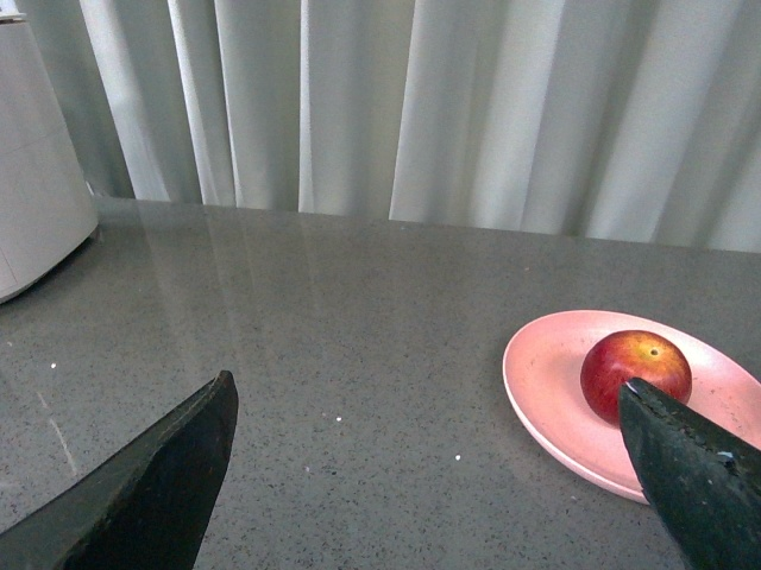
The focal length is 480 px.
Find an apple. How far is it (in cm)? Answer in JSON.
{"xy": [624, 355], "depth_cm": 37.6}
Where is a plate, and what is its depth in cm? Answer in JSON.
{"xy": [545, 353], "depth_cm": 46.7}
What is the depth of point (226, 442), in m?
0.095
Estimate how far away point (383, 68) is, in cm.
65.0
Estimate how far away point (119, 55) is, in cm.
67.9
